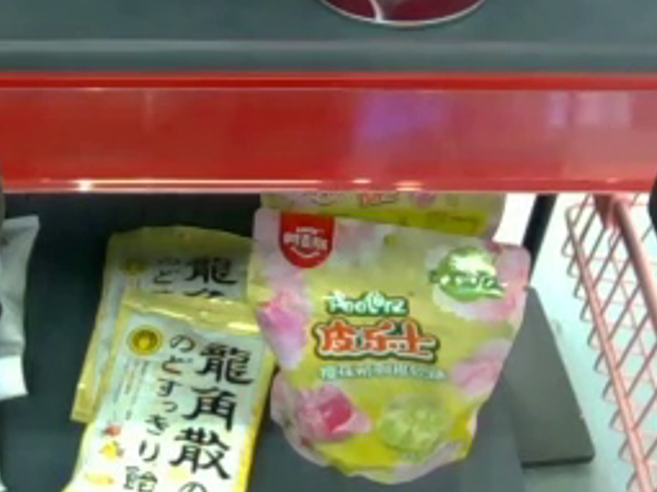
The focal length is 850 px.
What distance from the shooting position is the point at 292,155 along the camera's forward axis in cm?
27.8

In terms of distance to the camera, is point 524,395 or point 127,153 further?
point 524,395

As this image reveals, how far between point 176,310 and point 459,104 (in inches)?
17.20

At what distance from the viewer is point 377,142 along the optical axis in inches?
10.97

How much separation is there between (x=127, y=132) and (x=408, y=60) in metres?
0.094

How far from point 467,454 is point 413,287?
17.6 centimetres

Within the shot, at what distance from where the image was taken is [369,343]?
543 millimetres

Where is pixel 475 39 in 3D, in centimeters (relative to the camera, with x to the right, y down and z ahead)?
(4.7, -6.7, 27.5)

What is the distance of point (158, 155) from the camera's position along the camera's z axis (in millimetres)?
274

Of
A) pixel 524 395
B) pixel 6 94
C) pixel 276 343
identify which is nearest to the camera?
pixel 6 94

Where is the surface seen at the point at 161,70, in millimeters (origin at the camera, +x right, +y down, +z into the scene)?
(-54, -56, 266)

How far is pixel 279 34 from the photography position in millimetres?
271

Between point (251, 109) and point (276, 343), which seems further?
point (276, 343)

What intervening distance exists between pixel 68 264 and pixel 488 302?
38.5 cm

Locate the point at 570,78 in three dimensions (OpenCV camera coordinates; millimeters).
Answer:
(77, -54, 277)

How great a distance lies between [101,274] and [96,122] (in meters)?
0.470

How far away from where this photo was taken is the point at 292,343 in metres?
0.552

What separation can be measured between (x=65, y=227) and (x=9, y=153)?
49.4 centimetres

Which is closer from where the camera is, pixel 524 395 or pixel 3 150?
pixel 3 150

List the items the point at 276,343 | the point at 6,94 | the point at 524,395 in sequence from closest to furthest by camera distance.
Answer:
the point at 6,94, the point at 276,343, the point at 524,395

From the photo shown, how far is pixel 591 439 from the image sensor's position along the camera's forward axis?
1.271m

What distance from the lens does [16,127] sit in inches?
10.50

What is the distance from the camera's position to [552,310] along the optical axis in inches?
55.26
